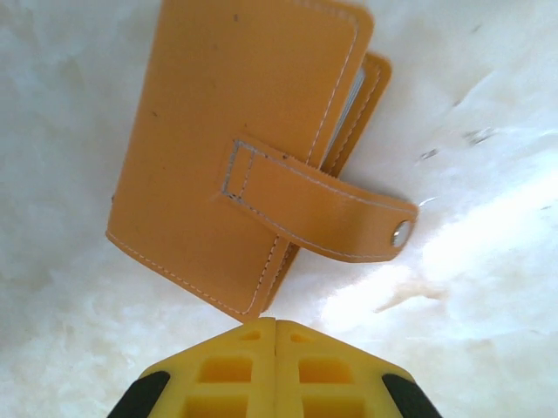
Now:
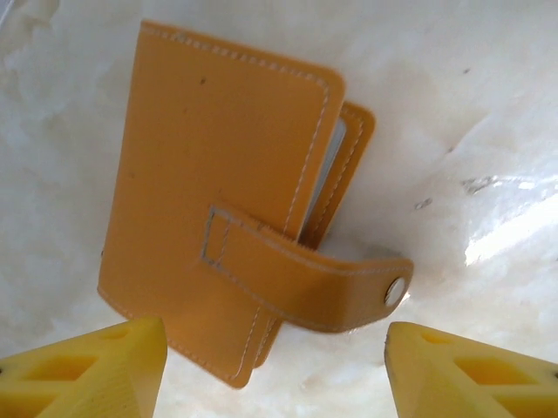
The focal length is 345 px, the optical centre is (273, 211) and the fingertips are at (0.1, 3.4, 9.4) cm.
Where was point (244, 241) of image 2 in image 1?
[268, 171]
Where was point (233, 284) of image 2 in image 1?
[253, 216]
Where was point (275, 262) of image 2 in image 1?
[299, 190]
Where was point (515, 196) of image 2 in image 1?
[513, 147]
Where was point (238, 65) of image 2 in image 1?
[273, 3]
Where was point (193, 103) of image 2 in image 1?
[227, 40]
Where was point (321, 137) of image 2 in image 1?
[347, 73]
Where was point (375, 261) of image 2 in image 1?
[388, 198]
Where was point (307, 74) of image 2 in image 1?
[339, 11]
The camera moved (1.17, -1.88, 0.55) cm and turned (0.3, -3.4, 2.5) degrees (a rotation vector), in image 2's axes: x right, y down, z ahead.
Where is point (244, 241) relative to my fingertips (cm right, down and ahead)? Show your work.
Same point in image 1: (268, 171)
Lens distortion: small
Without the rotation = (268, 171) rotated by (-0.3, 3.4, -2.5) degrees = (287, 173)
Parallax in y = 173 − 241 = -68 px
Pixels from centre = 173 − 211 = -38 px
Depth = (focal length × move down − pixels from centre × move ahead) / parallax = (345 × (-1.88) − (-38) × 0.55) / (-68) = (-648.6 − (-20.9)) / (-68) = -627.7 / (-68) = 9.2 cm
Right of the camera = (x − centre x) × depth / focal length = (244 − 273) × 9.2 / 345 = -0.8 cm
Down from the camera = (y − centre y) × depth / focal length = (241 − 211) × 9.2 / 345 = 0.8 cm
From the fingertips = (right, down, depth) − fingertips = (-0.8, 0.8, 9.2) − (0.1, 3.4, 9.4) = (-0.9, -2.6, -0.2) cm
Is that point where the fingertips would close? no
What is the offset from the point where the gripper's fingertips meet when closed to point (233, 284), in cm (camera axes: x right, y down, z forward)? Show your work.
Same point in image 1: (253, 216)
Lens distortion: small
Without the rotation = (253, 216) rotated by (-0.3, 3.4, -2.5) degrees = (274, 218)
Parallax in y = 218 − 284 = -66 px
Pixels from centre = 218 − 211 = 7 px
Depth = (focal length × move down − pixels from centre × move ahead) / parallax = (345 × (-1.88) − 7 × 0.55) / (-66) = (-648.6 − 3.85) / (-66) = -652.45 / (-66) = 9.9 cm
Right of the camera = (x − centre x) × depth / focal length = (233 − 273) × 9.9 / 345 = -1.1 cm
Down from the camera = (y − centre y) × depth / focal length = (284 − 211) × 9.9 / 345 = 2.1 cm
From the fingertips = (right, down, depth) − fingertips = (-1.1, 2.1, 9.9) − (0.1, 3.4, 9.4) = (-1.2, -1.3, 0.5) cm
Is that point where the fingertips would close? maybe
